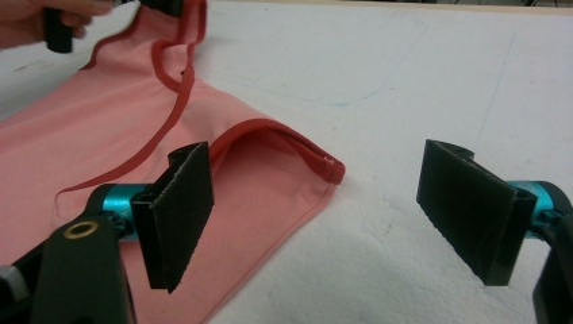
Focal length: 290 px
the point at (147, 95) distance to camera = 0.27 m.
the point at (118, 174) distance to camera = 0.19 m.
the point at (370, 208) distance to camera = 0.15 m.
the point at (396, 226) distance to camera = 0.14 m.
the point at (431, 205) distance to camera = 0.10 m.
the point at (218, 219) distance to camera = 0.15 m.
